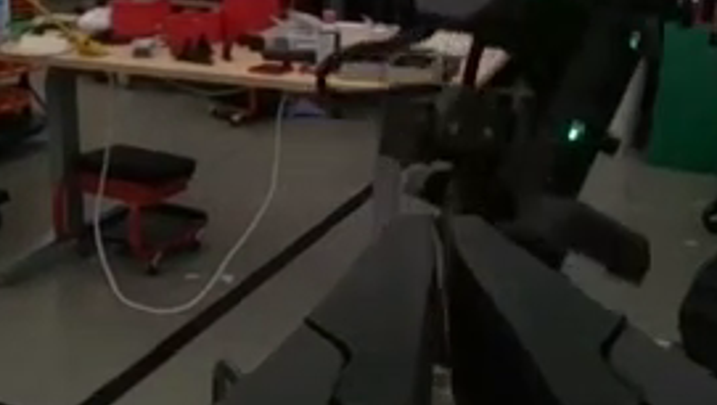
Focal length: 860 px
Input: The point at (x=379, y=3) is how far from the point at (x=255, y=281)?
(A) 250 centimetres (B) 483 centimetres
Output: A
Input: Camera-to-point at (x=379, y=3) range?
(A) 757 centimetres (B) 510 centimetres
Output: B
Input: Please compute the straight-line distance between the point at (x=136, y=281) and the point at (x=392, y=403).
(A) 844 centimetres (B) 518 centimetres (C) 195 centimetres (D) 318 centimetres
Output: D
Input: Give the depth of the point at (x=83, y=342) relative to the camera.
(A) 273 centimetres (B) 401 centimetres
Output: A
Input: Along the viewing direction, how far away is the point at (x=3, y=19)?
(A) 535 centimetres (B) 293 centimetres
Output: B
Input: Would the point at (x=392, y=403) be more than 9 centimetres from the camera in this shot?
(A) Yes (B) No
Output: B
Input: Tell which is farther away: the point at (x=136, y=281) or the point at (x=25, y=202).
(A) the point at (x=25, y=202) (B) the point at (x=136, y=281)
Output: A
